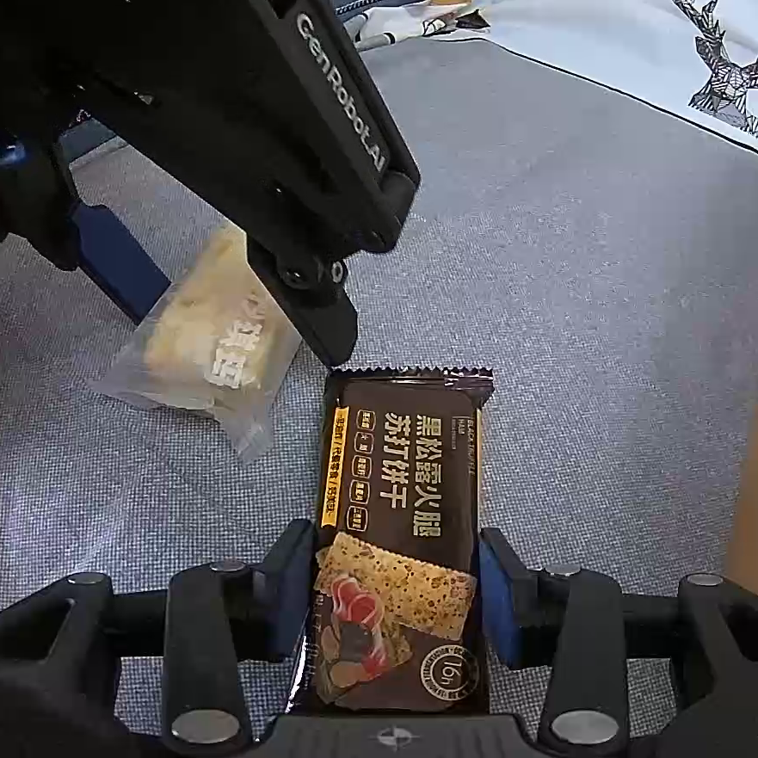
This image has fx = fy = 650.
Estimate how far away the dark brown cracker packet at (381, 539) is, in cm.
13.2
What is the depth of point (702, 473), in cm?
20.0
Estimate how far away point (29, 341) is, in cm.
19.7
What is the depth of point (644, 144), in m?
0.35
